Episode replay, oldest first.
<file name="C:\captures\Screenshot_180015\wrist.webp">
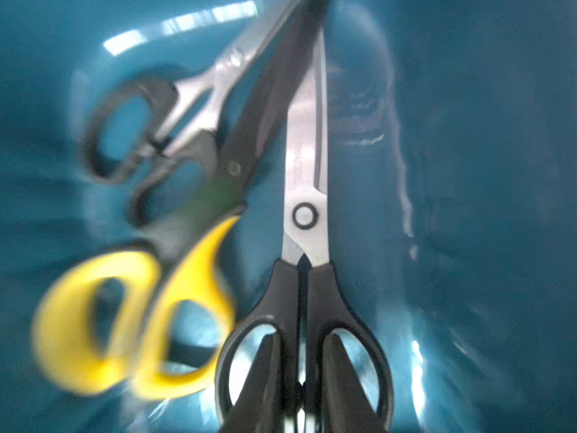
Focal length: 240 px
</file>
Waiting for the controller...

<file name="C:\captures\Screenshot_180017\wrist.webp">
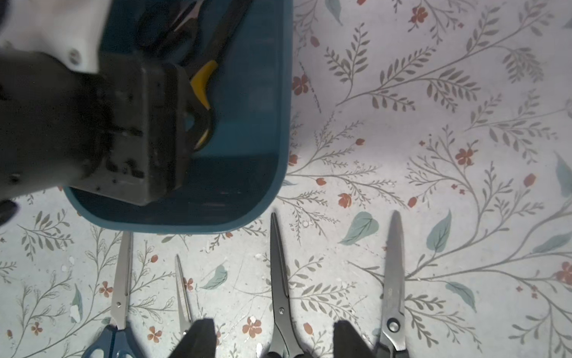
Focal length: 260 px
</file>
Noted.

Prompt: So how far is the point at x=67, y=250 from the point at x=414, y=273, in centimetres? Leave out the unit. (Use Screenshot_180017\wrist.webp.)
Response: 32.3

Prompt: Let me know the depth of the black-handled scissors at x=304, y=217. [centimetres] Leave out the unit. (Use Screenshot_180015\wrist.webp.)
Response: 10.6

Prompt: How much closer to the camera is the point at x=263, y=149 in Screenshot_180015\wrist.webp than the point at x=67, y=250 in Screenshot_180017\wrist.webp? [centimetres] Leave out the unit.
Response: 13.0

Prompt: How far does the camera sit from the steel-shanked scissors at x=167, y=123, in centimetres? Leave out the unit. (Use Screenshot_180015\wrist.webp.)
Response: 11.2

